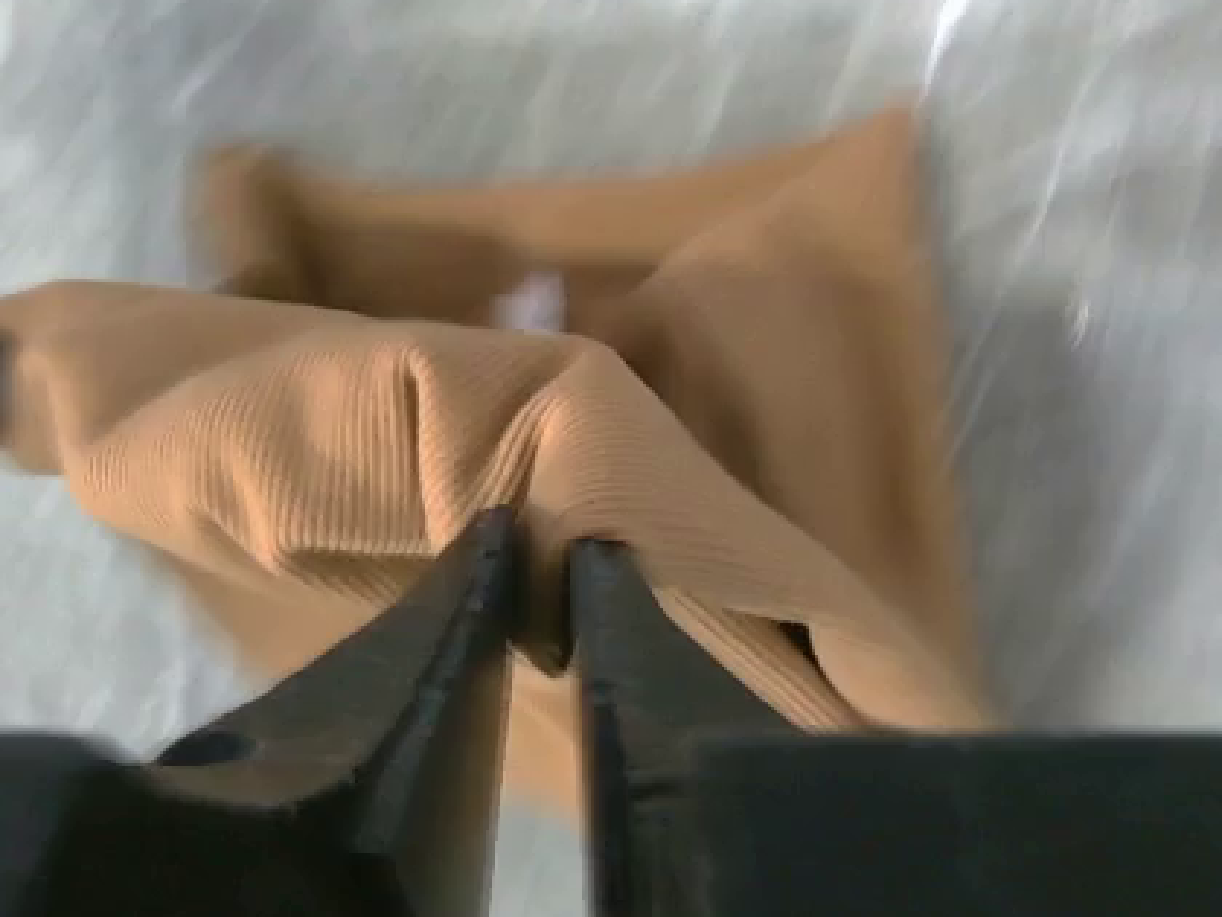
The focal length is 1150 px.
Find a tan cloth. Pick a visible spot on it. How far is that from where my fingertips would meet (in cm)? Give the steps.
Where the fingertips would meet: pixel (540, 535), depth ≈ 14.9 cm
Tan cloth: pixel (298, 435), depth ≈ 17.7 cm
Forward = object depth − fingertip depth = 17.7 − 14.9 = 2.8 cm
Right of the fingertips ≈ -3.8 cm
Down from the fingertips ≈ -1.2 cm
Total distance = √(forward² + right² + down²) = √(2.8² + (-3.8)² + (-1.2)²) = 4.9 cm
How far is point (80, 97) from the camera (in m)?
0.325
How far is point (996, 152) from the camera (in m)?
0.195
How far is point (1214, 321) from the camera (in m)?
0.187
